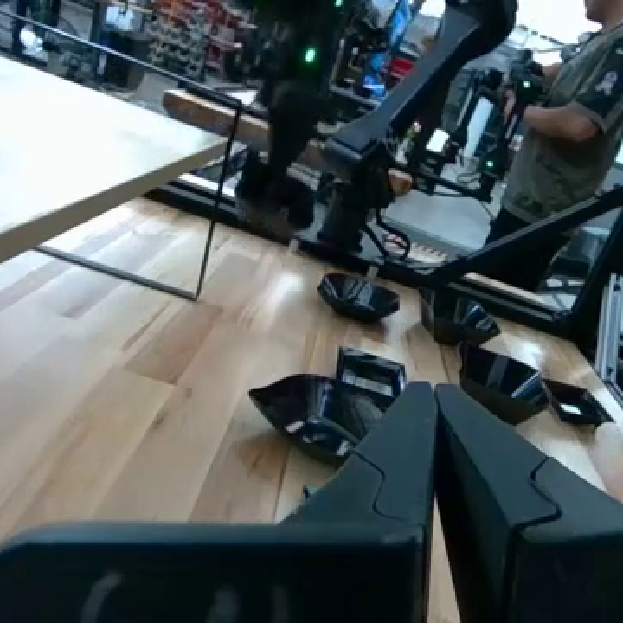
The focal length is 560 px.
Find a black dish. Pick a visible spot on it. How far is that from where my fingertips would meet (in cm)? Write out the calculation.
Where the fingertips would meet: at (442, 415), depth ≈ 11.0 cm
Black dish: at (502, 383), depth ≈ 54.9 cm
Ahead = object depth − fingertip depth = 54.9 − 11.0 = 43.9 cm
Right of the fingertips ≈ 10.0 cm
Down from the fingertips ≈ 4.6 cm
Total distance = √(ahead² + right² + down²) = √(43.9² + 10.0² + 4.6²) = 45.3 cm
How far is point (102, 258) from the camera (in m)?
0.54
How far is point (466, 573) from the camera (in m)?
0.08
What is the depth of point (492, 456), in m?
0.07
